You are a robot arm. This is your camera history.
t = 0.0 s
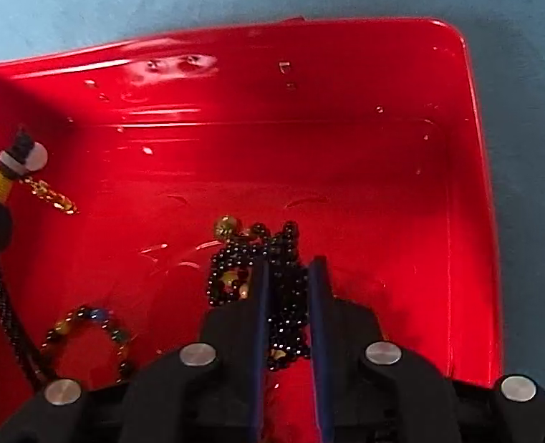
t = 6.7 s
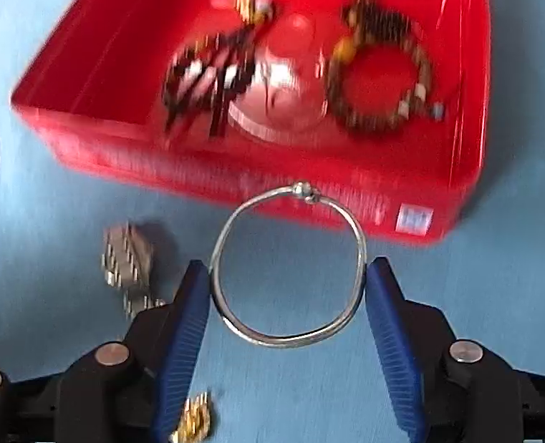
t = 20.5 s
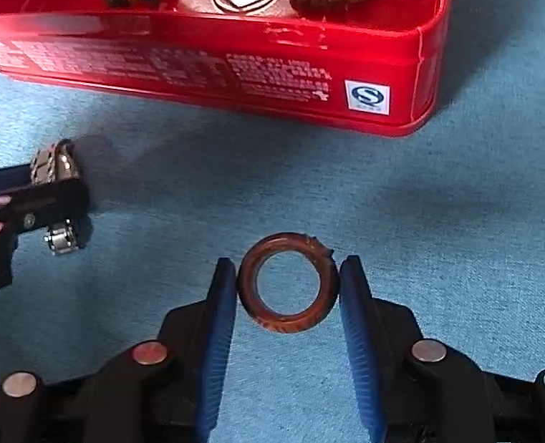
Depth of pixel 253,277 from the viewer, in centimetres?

12.4

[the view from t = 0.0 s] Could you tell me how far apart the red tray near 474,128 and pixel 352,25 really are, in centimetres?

5.9

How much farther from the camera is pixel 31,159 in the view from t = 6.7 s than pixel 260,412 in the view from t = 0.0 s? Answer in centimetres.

20.0

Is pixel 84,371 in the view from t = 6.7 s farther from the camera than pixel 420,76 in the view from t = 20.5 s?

no

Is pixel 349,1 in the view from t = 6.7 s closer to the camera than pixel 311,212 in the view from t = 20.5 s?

no

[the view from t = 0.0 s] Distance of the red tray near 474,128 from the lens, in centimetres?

12.3

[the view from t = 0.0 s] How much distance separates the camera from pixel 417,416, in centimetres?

6.6

